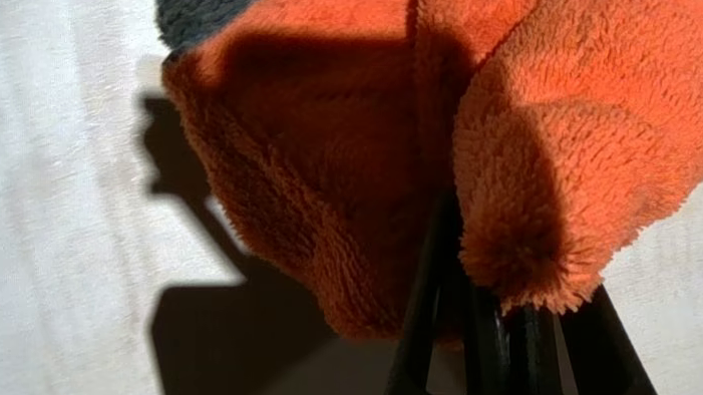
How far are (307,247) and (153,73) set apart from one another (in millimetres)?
59

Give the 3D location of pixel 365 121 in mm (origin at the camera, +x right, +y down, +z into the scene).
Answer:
(3, -15, 133)

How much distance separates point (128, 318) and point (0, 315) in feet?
0.09

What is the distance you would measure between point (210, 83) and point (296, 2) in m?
0.02

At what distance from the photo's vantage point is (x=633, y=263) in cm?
18.3

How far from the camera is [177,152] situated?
6.54 inches

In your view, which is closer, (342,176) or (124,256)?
(342,176)

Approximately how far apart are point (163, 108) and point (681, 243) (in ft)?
0.49

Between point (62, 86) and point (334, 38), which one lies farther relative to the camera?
point (62, 86)

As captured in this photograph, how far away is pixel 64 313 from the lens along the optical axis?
167 mm

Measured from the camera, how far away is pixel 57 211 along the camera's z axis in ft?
0.54

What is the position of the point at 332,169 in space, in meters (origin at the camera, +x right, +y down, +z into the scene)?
(-0.003, -0.005, 0.131)

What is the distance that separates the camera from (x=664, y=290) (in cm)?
18.5

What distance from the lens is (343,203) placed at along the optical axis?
0.13 m

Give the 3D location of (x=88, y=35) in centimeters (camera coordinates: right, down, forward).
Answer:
(-5.9, -3.7, 15.9)

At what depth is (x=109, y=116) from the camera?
0.16 meters

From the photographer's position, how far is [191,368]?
0.17 metres

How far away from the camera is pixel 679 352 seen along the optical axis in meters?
0.19

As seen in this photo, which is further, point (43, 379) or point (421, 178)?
point (43, 379)

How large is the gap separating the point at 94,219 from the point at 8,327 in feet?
0.11

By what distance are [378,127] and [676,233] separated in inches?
4.22
